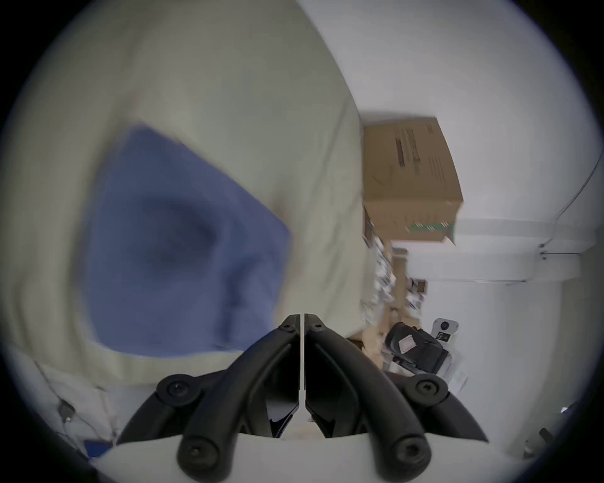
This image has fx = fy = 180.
From where the picture was taken, point (220, 144) is about 0.192 metres away.
The depth offset of point (363, 103) relative to point (292, 182) is 0.471 metres.
The distance from point (220, 144) to point (198, 147) is 0.032 metres.
From the lens, point (362, 165) is about 0.807 metres away.
Between point (362, 165) and point (170, 114), the distance is 0.847 metres.
distance from point (292, 182) to point (363, 103) is roughly 0.914 metres
